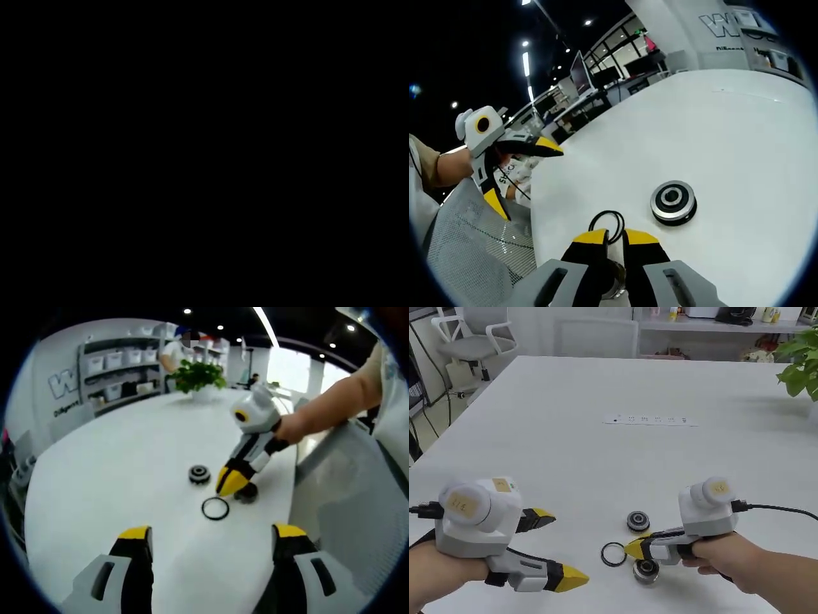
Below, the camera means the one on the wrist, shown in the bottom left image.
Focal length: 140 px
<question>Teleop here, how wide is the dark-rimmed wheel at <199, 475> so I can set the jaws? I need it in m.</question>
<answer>0.041</answer>
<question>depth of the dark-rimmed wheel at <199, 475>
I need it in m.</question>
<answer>0.255</answer>
